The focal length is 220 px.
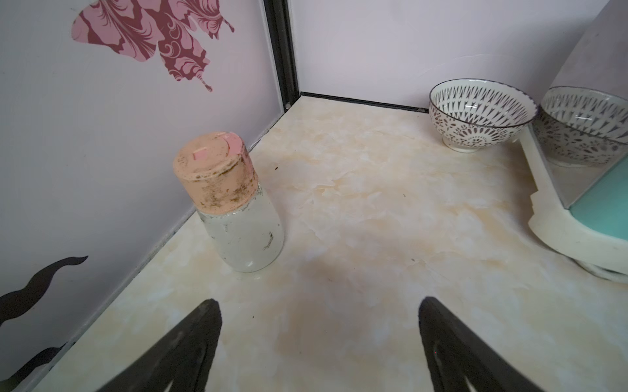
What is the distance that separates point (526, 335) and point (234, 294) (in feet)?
0.76

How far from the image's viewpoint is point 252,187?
0.16 m

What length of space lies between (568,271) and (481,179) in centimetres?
10.8

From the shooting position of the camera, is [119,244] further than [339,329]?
Yes

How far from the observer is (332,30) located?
38.5 centimetres

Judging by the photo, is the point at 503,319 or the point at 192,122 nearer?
the point at 503,319

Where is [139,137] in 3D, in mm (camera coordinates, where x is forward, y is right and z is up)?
(246, -199, 55)

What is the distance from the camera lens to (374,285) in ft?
0.63

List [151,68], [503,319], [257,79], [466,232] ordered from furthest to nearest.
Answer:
[257,79] → [151,68] → [466,232] → [503,319]

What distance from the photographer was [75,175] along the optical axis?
8.11 inches

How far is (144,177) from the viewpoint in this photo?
259mm

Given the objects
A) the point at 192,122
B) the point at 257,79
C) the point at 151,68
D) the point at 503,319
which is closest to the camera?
the point at 503,319

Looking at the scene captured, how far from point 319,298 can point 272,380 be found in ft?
0.20

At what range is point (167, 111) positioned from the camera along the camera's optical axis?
268mm

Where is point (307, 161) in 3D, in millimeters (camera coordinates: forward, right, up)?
(308, -12, 37)

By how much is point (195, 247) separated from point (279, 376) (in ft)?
0.47

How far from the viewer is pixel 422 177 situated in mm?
269

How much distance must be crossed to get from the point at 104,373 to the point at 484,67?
53.2 centimetres

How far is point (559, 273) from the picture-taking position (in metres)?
0.19

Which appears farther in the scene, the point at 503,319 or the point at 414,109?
the point at 414,109

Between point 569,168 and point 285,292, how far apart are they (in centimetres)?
28.5

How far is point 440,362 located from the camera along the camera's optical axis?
0.08m

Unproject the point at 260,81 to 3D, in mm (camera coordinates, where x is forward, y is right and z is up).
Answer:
(395, -100, 182)
